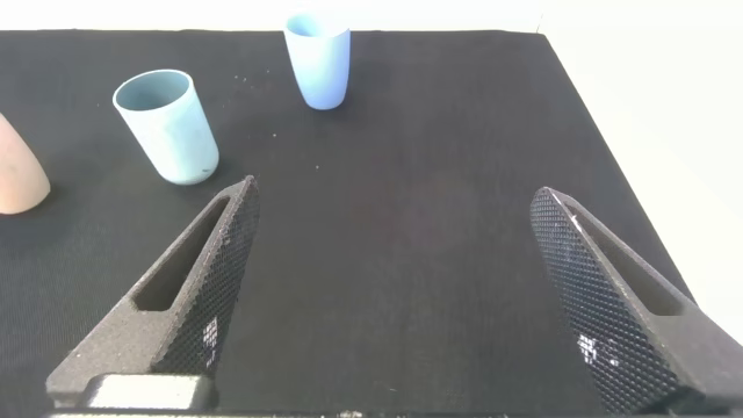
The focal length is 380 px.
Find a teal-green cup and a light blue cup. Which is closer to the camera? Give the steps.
Teal-green cup: pixel (168, 125), depth ≈ 37.4 cm
Light blue cup: pixel (318, 59), depth ≈ 45.7 cm
Depths: 37.4 < 45.7
Answer: teal-green cup
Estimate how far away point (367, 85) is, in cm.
57.0
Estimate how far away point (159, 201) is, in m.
0.440
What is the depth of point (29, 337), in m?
0.347
